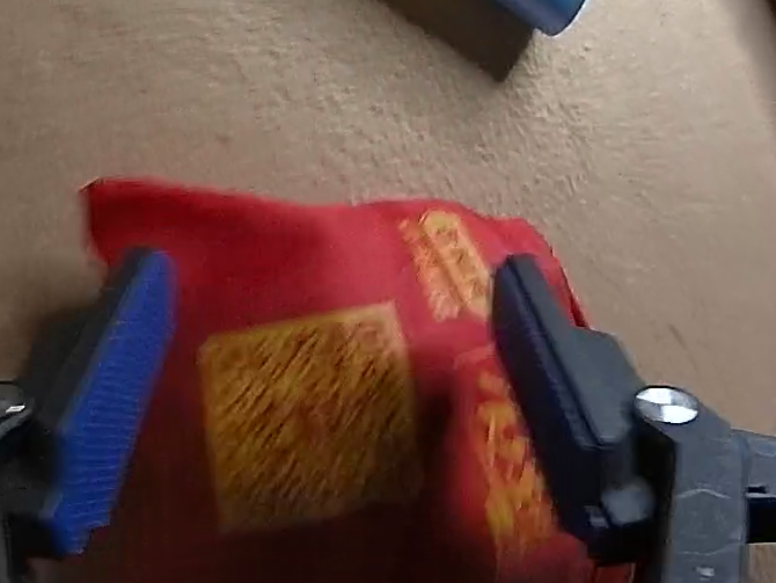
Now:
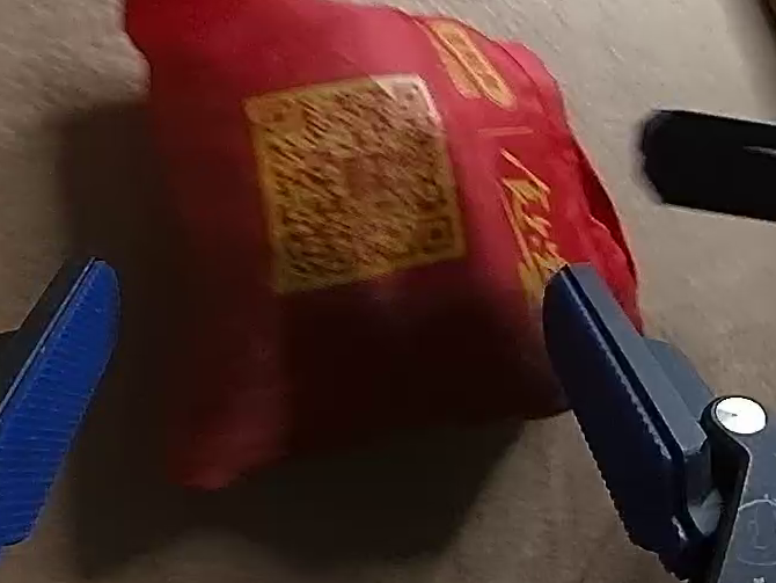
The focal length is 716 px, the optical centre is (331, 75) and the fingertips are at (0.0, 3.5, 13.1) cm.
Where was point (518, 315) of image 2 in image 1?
[482, 549]
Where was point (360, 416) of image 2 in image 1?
out of view
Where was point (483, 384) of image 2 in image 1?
out of view
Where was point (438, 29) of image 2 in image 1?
[428, 222]
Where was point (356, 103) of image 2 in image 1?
[314, 344]
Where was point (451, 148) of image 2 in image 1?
[415, 383]
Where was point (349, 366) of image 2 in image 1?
out of view
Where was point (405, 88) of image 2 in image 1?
[370, 323]
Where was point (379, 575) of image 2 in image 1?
out of view
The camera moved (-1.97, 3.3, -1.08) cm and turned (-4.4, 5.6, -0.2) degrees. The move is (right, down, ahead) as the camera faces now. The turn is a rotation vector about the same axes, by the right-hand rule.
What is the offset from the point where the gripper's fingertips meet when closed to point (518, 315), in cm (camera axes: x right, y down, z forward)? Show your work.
Match in image 1: (482, 549)
Lens distortion: too large to triangulate
Depth by eye ≈ 13.3 cm
Right of the camera ≈ 3.7 cm
Down from the camera ≈ 4.8 cm
Offset = (right, down, depth) − fingertips = (3.7, 4.8, 13.3) − (0.0, 3.5, 13.1) = (3.7, 1.3, 0.2) cm
Between the fingers? maybe
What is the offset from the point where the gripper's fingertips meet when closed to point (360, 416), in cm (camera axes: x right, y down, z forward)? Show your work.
Match in image 1: out of view, so can't triangulate
Depth by eye ≈ 12.6 cm
Right of the camera ≈ 0.6 cm
Down from the camera ≈ 6.5 cm
Offset = (right, down, depth) − fingertips = (0.6, 6.5, 12.6) − (0.0, 3.5, 13.1) = (0.6, 3.0, -0.5) cm
Between the fingers? no
